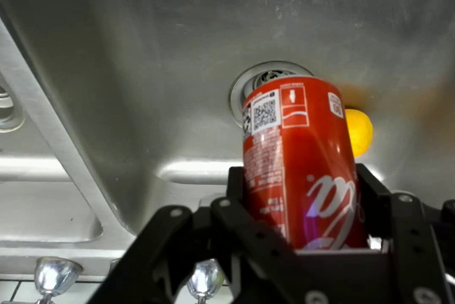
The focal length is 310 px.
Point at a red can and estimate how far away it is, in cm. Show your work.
Position in the image: (303, 135)
Endpoints: (244, 174), (353, 157)
Size in pixels = sqrt((353 - 244)^2 + (174 - 157)^2) = 110 px
True size: about 5.1 cm
Depth = focal length * true size / size in pixels = 310 * 5.1 / 110 = 14.4 cm
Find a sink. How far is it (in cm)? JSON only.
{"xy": [177, 93], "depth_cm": 36.7}
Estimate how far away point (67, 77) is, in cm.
24.1
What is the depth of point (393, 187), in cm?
41.2
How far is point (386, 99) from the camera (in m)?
0.360
